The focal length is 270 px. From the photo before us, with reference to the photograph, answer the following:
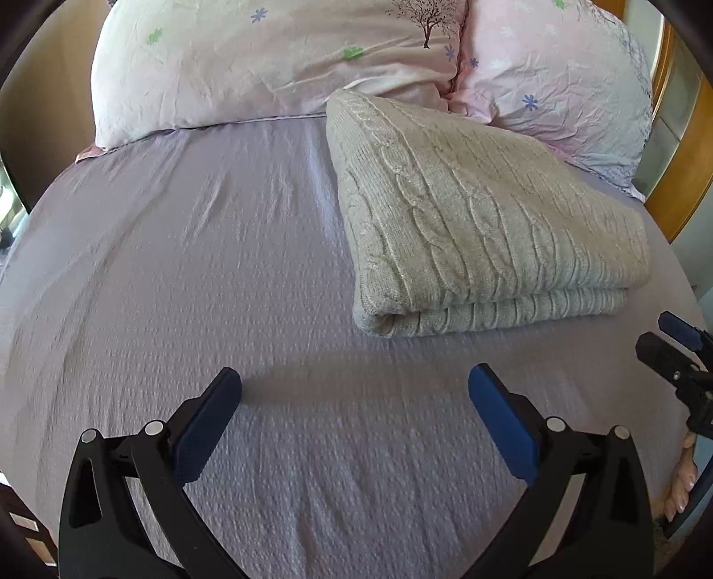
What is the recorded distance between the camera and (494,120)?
0.938 feet

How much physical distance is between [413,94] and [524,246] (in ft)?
0.814

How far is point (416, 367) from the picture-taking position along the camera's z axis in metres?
0.125

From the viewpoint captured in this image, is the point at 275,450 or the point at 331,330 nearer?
the point at 275,450

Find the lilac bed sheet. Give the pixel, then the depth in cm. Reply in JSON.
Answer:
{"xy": [200, 267], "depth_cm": 14.8}

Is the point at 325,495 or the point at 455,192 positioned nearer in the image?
the point at 325,495

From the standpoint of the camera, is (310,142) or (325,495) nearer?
(325,495)

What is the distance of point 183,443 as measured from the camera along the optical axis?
0.199ft

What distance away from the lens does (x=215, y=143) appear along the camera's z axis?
0.238m

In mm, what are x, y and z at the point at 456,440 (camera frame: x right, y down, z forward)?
(46, 68, 106)

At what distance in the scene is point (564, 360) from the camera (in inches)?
5.08

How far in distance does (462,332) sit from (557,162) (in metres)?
0.187

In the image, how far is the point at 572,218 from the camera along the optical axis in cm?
12.7

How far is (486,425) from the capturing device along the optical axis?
0.090 meters

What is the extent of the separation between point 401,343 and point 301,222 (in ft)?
0.325

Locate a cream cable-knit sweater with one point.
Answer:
(481, 222)

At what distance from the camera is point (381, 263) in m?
0.106

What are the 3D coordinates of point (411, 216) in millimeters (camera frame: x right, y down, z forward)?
(23, -31, 110)

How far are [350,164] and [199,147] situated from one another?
21.8 centimetres
